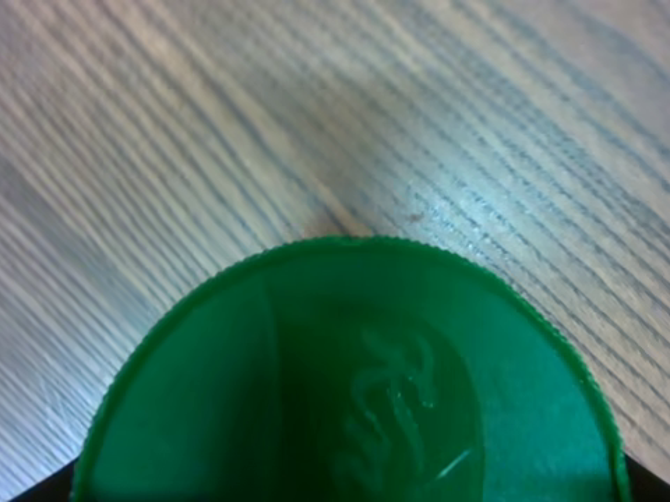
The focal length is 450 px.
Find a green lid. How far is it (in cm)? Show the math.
Position in the image: (353, 375)
Edge pixels: (123, 369), (585, 369)
Size in pixels = 585 − 123 = 462 px
Actual size ≈ 5.5 cm
Depth = focal length × actual size ÷ size in pixels = 450 × 5.5 ÷ 462 = 5.4 cm
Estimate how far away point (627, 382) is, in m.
0.16
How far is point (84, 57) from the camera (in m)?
0.14
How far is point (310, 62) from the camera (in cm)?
14.6
